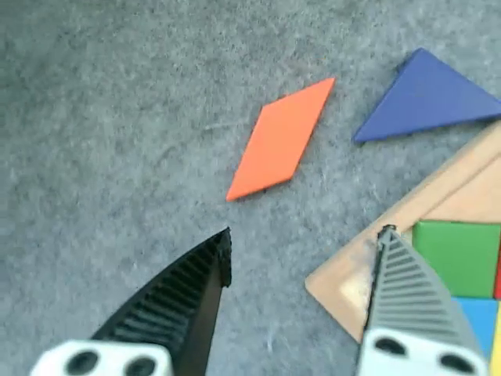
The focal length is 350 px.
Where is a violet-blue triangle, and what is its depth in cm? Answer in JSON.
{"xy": [429, 97], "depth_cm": 15.1}
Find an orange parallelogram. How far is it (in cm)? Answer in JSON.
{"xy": [282, 138], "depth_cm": 16.2}
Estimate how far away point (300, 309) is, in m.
0.19
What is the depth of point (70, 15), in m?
0.18
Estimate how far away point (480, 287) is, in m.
0.16
